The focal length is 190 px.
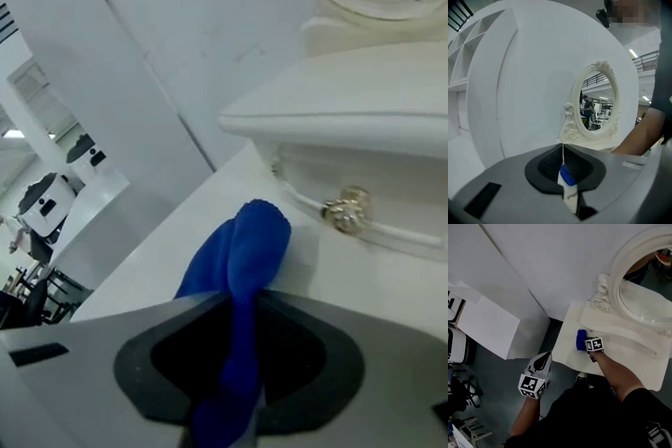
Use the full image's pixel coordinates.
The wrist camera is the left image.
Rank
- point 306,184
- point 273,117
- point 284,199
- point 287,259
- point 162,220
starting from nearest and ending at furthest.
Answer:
point 273,117 → point 306,184 → point 287,259 → point 284,199 → point 162,220

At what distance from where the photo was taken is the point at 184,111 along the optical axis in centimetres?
50.2

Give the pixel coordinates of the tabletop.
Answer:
(442, 299)

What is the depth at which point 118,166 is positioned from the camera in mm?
509

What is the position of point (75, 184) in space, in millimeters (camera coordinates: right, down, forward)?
(-1661, -392, 1841)

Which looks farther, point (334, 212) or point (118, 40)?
point (118, 40)

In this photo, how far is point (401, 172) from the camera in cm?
5.6

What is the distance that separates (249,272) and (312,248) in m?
0.05

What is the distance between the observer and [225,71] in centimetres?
27.6

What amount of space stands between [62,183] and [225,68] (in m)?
2.12

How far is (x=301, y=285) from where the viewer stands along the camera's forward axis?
118 millimetres

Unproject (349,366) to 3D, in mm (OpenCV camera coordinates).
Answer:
(39, 47, 48)

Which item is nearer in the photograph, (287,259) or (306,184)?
(306,184)

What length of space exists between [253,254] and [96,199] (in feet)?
2.50

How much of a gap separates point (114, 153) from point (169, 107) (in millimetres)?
212

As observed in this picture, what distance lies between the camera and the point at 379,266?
0.09 metres

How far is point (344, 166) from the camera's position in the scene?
0.08 metres

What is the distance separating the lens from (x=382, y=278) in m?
0.09
